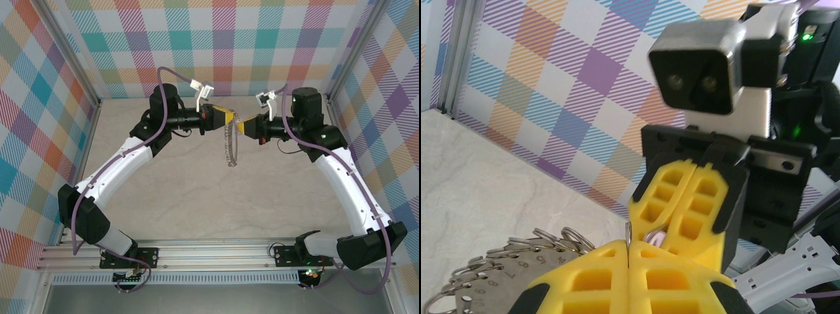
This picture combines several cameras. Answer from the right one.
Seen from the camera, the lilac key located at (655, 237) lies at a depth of 11 cm.
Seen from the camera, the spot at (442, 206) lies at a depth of 48 cm.
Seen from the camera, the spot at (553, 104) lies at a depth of 69 cm.
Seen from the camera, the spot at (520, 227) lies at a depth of 53 cm.
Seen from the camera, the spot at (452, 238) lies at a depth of 45 cm.
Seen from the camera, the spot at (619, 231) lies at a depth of 67 cm.
